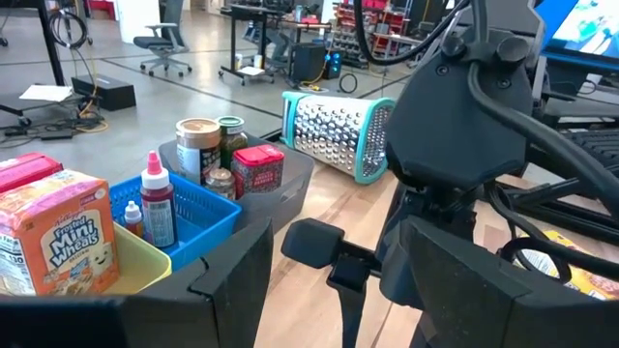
**Question:** If this photo were cropped to just its left half, would most of the blue tray located at <207, 213> survive the crop?
(A) yes
(B) no
**Answer:** A

**Question:** Which way should the camera turn, left or right, for the orange box located at <59, 260> to still be visible after whatever is at the centre of the current view has left the frame?
(A) left
(B) right
**Answer:** A

**Question:** If this photo were flipped horizontally, which side would the orange box located at <59, 260> be on, left or right?
(A) right
(B) left
**Answer:** A

